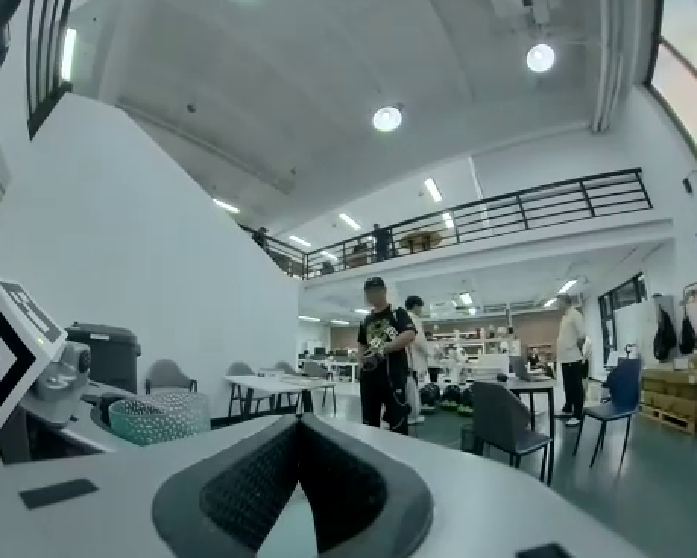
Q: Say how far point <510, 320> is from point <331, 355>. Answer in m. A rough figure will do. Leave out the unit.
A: 6.0
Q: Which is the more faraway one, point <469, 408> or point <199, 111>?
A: point <199, 111>
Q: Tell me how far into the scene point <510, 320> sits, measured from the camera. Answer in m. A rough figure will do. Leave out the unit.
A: 3.4
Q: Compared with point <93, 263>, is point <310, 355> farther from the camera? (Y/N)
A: Y
